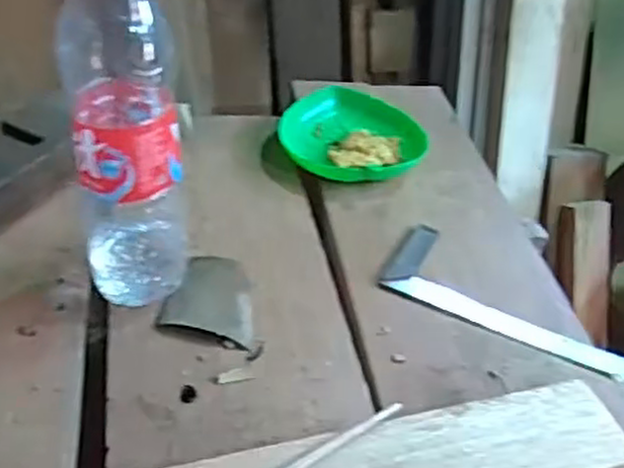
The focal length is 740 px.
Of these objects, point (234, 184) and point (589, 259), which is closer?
point (234, 184)

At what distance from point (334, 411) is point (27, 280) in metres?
0.322

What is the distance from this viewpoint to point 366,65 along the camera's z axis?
4.095ft

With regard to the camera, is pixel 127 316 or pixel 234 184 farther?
pixel 234 184

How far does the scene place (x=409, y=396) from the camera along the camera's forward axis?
2.088 ft

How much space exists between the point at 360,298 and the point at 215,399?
0.179m

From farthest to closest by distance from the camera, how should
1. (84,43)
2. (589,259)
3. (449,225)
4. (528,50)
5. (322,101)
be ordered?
1. (589,259)
2. (528,50)
3. (322,101)
4. (449,225)
5. (84,43)

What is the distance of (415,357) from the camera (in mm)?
670

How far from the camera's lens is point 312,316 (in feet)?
2.273

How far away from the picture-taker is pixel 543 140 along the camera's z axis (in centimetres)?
126.9

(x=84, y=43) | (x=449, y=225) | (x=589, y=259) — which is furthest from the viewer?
(x=589, y=259)

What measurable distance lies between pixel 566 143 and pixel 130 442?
39.62 inches

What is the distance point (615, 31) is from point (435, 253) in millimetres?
998

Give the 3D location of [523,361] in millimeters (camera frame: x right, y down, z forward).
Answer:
(194, 117, 672)

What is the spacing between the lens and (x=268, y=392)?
24.62 inches

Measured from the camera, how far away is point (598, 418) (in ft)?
1.978

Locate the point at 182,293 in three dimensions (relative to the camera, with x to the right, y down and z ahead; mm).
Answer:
(-120, 55, 693)

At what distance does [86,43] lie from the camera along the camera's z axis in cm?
55.9

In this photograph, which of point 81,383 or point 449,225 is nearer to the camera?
point 81,383

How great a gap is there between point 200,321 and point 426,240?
0.872 feet

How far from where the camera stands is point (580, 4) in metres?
1.255

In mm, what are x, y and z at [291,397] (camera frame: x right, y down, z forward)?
(-17, 137, 625)

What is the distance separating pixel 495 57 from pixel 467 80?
56mm
